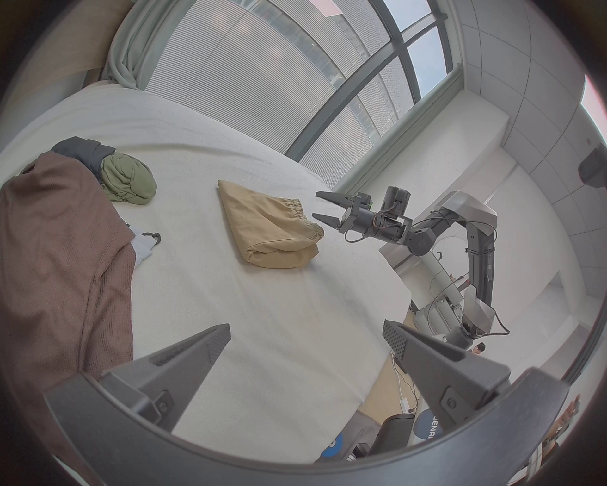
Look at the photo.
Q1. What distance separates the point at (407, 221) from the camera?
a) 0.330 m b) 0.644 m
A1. a)

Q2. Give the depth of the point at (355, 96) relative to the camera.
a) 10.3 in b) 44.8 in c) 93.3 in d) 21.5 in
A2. b)

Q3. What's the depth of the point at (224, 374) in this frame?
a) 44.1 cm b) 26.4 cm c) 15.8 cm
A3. c)

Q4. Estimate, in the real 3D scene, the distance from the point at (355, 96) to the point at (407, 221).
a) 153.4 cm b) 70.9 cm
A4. a)

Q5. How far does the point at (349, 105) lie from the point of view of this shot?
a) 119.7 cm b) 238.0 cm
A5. a)

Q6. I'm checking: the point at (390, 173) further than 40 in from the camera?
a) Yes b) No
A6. a)

